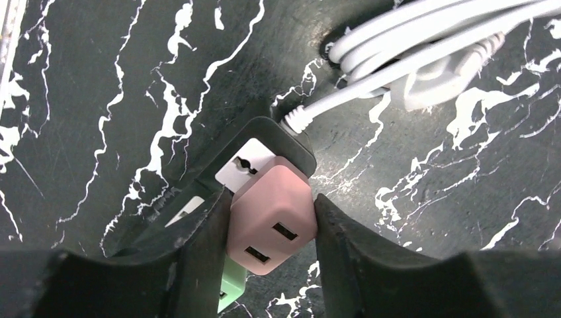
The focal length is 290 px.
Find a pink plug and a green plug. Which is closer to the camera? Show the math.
Pink plug: pixel (273, 225), depth ≈ 11.8 cm
Green plug: pixel (230, 291), depth ≈ 14.3 cm
Depths: 11.8 < 14.3
Closer: pink plug
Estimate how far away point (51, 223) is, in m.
0.217
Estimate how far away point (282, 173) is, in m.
0.130
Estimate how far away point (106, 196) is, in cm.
20.7
